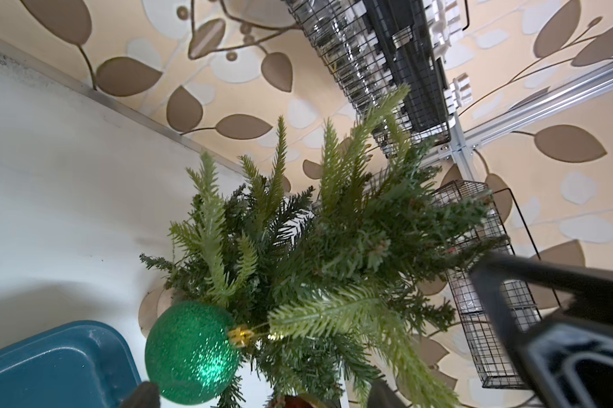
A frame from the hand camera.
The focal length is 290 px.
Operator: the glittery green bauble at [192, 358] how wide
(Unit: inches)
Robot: 2.1 inches.
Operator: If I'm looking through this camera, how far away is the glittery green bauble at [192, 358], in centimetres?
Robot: 15.7 centimetres.
